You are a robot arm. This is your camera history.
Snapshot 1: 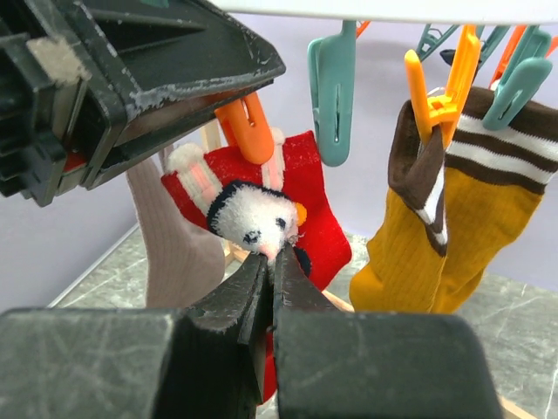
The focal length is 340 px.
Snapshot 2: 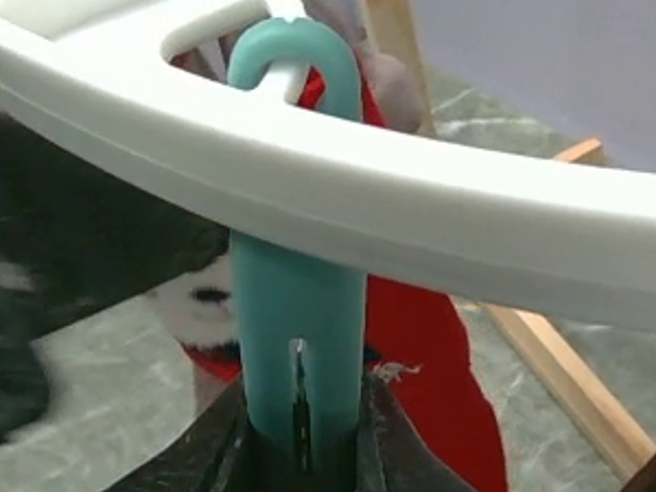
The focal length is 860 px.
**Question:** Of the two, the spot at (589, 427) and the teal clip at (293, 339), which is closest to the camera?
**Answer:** the teal clip at (293, 339)

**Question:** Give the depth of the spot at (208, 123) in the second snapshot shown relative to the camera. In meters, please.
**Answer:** ~0.079 meters

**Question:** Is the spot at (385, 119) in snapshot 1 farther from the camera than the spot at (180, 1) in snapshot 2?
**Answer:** yes

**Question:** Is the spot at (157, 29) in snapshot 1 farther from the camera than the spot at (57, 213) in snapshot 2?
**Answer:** no

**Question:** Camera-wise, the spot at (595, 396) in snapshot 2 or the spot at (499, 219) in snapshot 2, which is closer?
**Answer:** the spot at (499, 219) in snapshot 2

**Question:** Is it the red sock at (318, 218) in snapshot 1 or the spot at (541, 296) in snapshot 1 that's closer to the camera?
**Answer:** the red sock at (318, 218) in snapshot 1

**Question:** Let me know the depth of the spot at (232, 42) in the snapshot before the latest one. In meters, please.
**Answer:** ~0.120 meters

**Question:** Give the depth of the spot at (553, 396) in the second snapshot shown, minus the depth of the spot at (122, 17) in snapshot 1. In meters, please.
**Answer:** 0.439 meters

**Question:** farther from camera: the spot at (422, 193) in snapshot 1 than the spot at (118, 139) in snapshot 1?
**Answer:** yes

